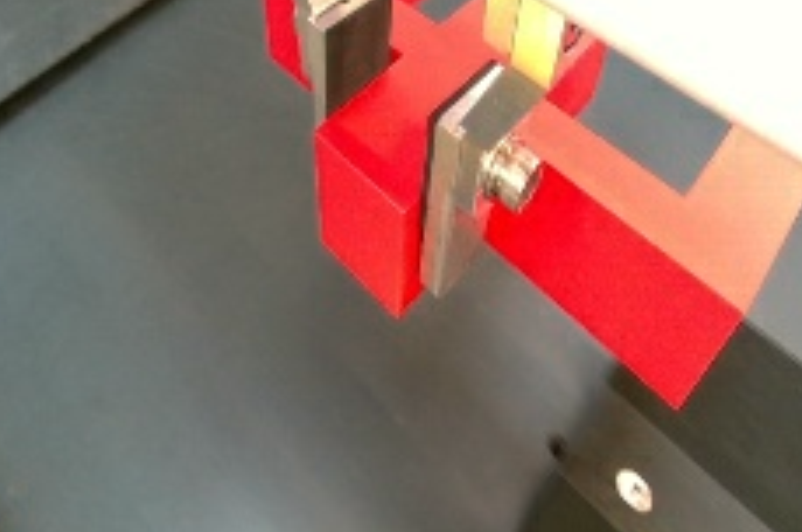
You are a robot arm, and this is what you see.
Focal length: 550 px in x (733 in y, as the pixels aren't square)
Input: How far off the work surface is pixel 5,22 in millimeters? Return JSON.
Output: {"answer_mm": 25}
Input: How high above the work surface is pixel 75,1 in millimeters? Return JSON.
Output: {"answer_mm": 19}
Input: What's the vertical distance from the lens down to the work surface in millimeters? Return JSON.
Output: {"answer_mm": 190}
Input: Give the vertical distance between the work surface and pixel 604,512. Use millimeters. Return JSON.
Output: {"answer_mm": 49}
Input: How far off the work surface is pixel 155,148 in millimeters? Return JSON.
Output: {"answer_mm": 0}
